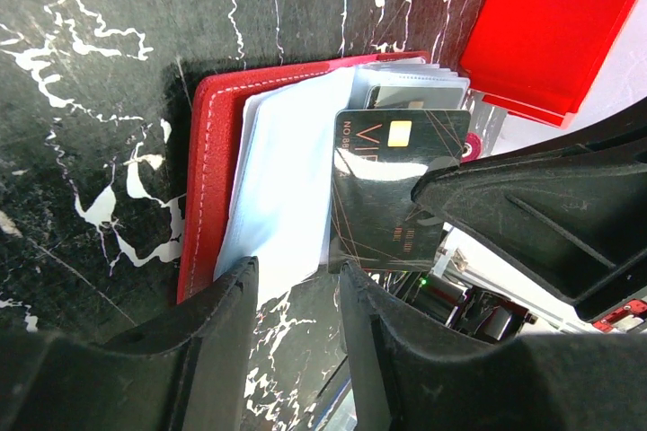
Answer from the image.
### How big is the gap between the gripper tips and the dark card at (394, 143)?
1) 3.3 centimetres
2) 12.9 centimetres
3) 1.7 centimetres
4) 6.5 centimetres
4

